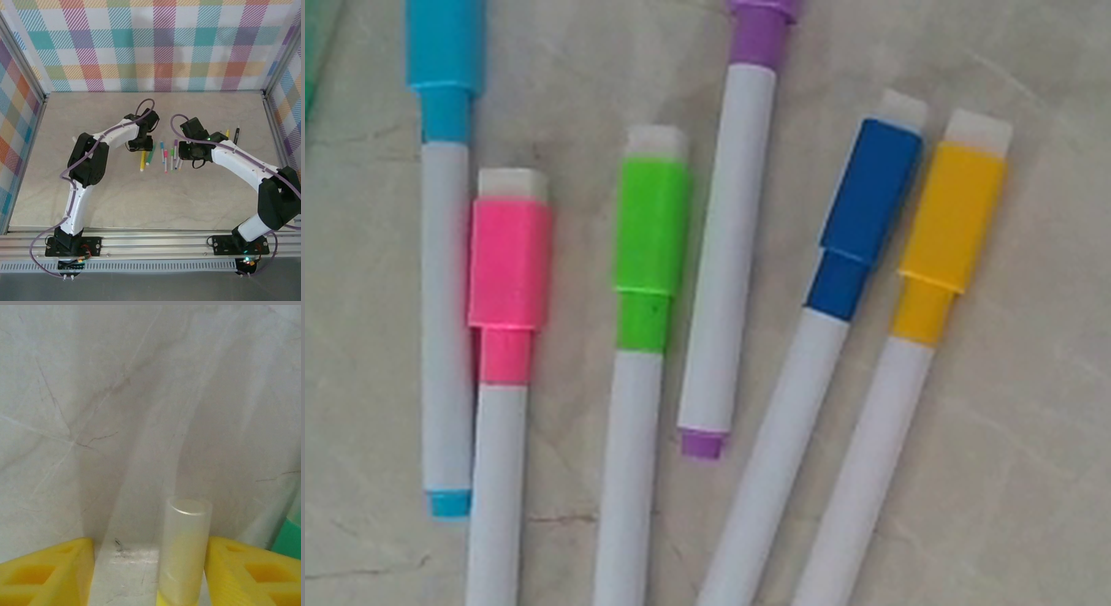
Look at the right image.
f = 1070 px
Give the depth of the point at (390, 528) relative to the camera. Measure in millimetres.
216
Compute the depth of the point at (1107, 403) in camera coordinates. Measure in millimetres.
186
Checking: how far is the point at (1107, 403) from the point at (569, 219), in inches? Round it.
4
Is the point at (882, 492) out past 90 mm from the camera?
Yes.
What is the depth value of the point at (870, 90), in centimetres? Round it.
20
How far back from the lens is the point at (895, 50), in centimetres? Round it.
20
